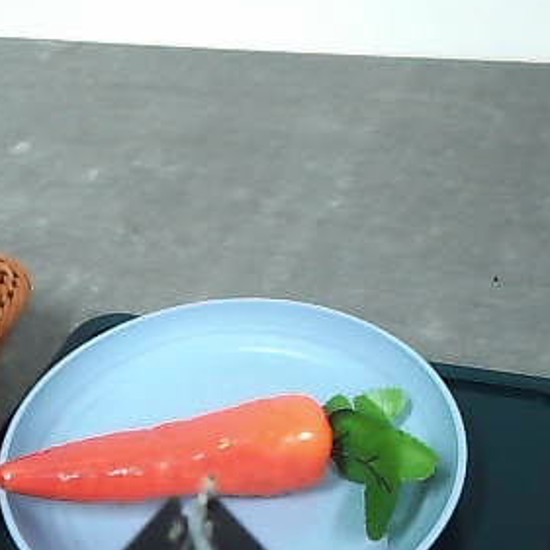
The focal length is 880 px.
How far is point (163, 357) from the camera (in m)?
0.45
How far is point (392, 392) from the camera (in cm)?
39.0
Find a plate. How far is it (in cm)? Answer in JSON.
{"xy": [186, 361], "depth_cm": 44.6}
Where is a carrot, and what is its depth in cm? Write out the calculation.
Position in the image: (265, 445)
Edge pixels: (23, 495), (331, 433)
Span in pixels = √((331 − 23)² + (495 − 433)²) = 314 px
True span ≈ 12.8 cm
Distance from the camera = focal length × true span ÷ span in pixels = 880 × 12.8 ÷ 314 = 35.9 cm
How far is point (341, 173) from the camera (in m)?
0.60
